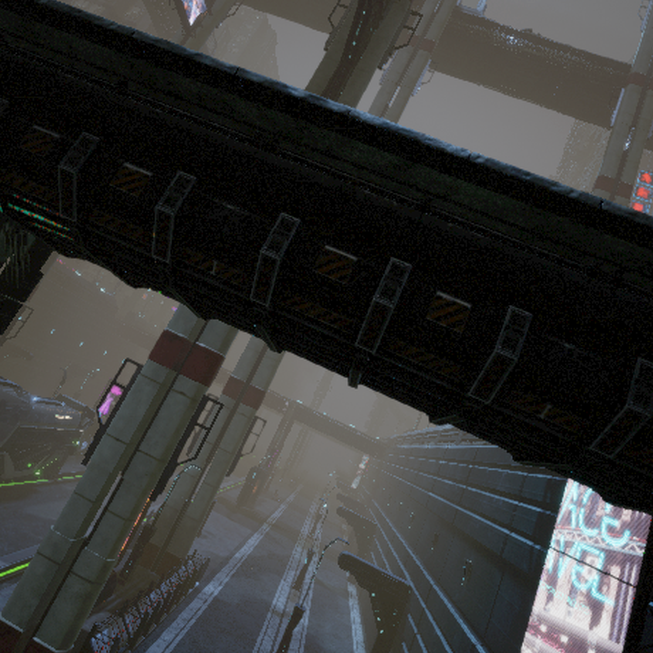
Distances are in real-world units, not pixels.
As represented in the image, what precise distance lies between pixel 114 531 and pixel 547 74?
4032 cm

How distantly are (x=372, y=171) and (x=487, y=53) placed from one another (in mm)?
37552

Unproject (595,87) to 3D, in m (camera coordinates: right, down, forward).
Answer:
(20.56, -18.37, 33.45)

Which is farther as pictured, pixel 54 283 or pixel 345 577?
pixel 54 283

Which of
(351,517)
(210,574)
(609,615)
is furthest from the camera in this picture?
(351,517)

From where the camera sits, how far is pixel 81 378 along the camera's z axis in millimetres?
59533

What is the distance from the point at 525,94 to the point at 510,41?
480cm

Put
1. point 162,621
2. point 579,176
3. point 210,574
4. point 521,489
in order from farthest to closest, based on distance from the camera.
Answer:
point 579,176
point 210,574
point 162,621
point 521,489

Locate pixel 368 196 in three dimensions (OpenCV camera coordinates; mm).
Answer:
(467, -1454, 4938)

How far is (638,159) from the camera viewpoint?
28510 mm

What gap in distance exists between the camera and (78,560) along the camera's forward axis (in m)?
13.5

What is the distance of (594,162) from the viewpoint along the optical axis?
66.2 m

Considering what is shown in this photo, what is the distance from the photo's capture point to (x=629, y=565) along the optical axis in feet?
29.1

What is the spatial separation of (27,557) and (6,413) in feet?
32.8

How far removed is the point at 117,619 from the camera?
54.7ft

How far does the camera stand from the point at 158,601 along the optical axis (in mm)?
18085

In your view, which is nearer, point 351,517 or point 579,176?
point 351,517

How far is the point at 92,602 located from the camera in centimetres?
1349

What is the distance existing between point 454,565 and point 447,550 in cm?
159

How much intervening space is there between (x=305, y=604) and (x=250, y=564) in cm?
464

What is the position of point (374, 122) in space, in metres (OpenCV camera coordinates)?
(0.47, -2.00, 4.31)

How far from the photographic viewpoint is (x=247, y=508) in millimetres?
47695

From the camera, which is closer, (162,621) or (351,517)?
(162,621)
